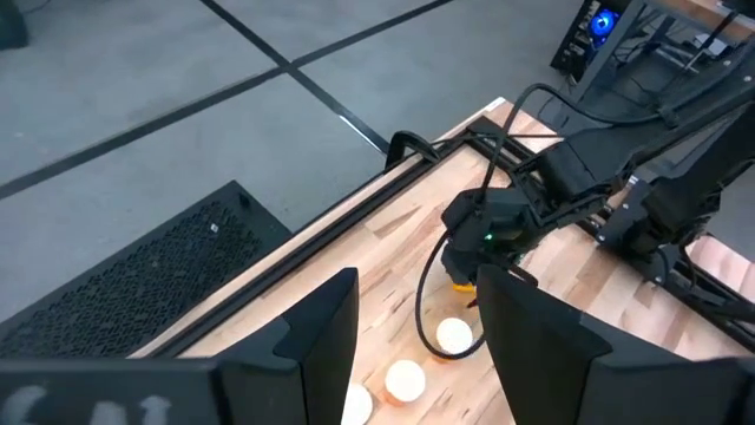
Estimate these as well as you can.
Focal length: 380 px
Camera distance of the white cap at 405,377? A rough figure will do.

45 centimetres

